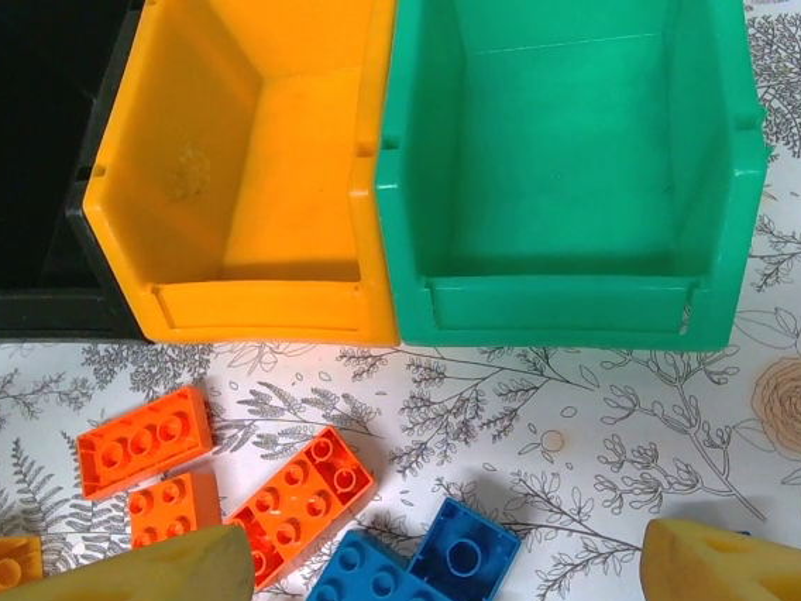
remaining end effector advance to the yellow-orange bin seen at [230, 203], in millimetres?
about 224 millimetres
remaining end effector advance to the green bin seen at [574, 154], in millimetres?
about 200 millimetres
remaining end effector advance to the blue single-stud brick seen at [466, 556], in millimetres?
about 79 millimetres
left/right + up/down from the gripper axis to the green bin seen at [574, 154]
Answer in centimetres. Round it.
6 centimetres to the right / 4 centimetres up
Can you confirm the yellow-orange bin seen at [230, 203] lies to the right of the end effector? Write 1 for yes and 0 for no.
0
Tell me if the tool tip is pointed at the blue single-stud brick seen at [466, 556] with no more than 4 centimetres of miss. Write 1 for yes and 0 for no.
0
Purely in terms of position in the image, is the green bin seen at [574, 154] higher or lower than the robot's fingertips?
higher
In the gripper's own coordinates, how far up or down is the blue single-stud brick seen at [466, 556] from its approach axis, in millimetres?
86 millimetres down
